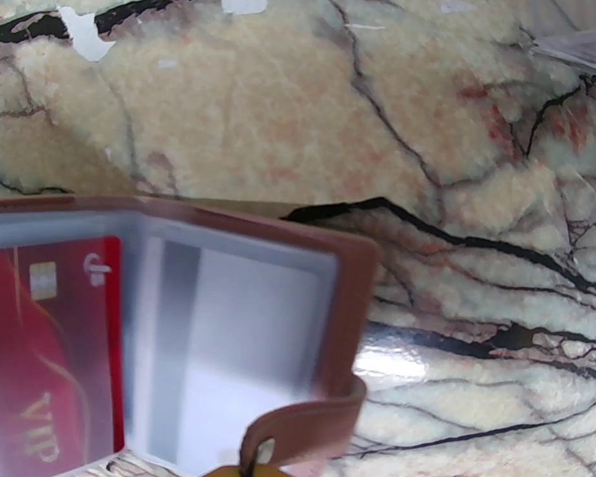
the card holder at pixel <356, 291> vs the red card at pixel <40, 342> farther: the card holder
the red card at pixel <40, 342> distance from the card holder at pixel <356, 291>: 96 mm
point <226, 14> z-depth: 121 mm
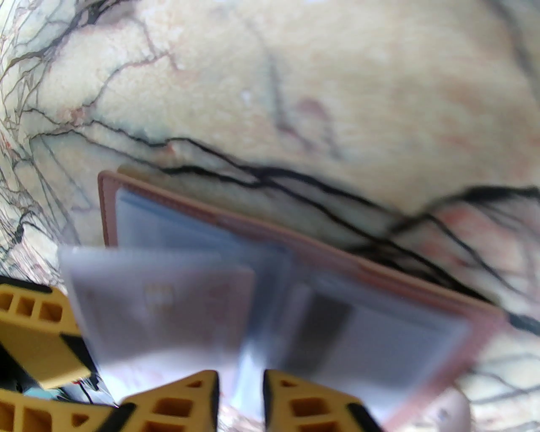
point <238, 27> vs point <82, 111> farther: point <82, 111>
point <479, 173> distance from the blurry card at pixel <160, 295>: 96 mm
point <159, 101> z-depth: 87 mm
